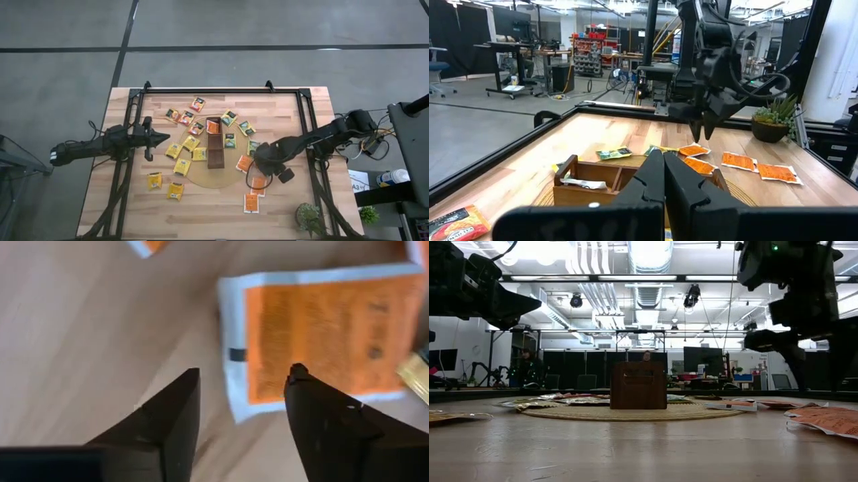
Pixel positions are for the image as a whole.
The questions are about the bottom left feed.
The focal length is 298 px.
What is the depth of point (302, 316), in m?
0.120
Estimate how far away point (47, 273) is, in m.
0.124
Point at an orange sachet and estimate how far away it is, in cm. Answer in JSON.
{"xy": [331, 337], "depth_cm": 12.1}
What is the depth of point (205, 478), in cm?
15.2
